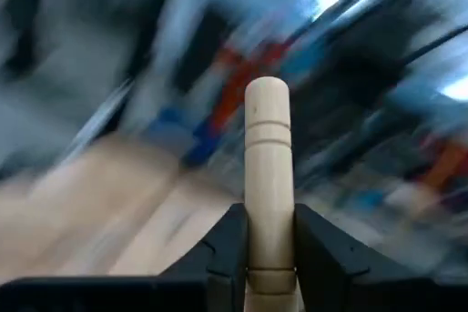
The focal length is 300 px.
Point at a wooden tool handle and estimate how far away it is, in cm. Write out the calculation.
Pixel: (268, 135)
Edges: (245, 202), (293, 201)
Size in pixels = √((293 - 245)² + (202 - 201)²) = 48 px
True size ≈ 1.7 cm
Depth = focal length · true size / size in pixels = 300 · 1.7 / 48 = 10.6 cm
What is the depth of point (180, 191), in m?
0.600
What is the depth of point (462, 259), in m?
2.310
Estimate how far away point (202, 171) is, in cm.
71.9
